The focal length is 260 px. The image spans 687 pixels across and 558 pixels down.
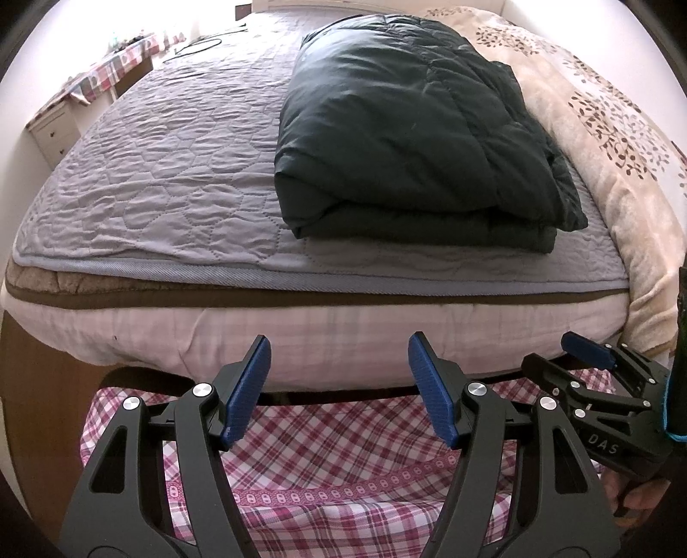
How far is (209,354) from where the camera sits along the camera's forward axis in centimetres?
17.0

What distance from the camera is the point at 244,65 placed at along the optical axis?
1.198ft

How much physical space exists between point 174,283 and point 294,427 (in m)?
0.15

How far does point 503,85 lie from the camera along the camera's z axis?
0.15 meters

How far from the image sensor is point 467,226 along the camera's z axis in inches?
7.09

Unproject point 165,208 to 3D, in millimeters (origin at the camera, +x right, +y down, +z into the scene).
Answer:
(-155, -60, 192)

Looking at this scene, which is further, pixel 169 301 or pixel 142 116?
pixel 142 116

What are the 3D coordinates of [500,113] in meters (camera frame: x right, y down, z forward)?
(0.115, -0.115, 0.133)

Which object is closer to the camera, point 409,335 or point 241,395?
point 241,395

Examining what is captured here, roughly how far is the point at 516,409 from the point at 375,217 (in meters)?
0.14

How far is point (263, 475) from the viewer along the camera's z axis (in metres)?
0.15

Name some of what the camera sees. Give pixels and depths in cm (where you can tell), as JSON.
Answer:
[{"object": "white bedside cabinet", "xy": [52, 129]}, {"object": "red-and-white checked cloth", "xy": [344, 464], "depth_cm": 17.8}, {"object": "grey quilted bed cover", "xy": [163, 172], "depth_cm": 21.2}, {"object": "dark green padded jacket", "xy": [412, 142], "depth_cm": 13.4}]

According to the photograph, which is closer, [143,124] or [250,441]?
[250,441]

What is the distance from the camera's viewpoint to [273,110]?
275 mm

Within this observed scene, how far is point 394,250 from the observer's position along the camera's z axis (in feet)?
0.65

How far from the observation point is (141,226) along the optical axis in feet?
0.59

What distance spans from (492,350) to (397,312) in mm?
95

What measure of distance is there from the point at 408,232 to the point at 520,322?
0.14 meters
